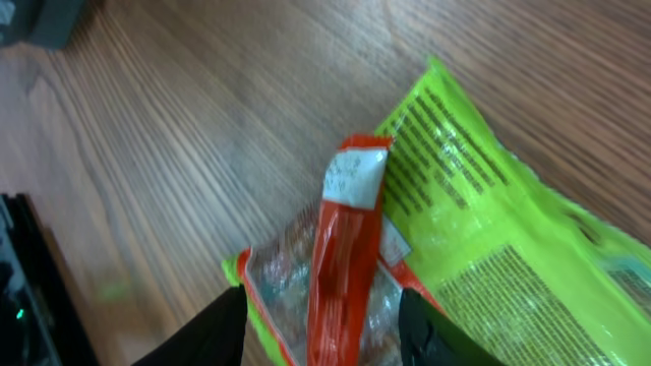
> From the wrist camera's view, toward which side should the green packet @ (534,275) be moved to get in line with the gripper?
left
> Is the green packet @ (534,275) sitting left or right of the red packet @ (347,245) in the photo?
right
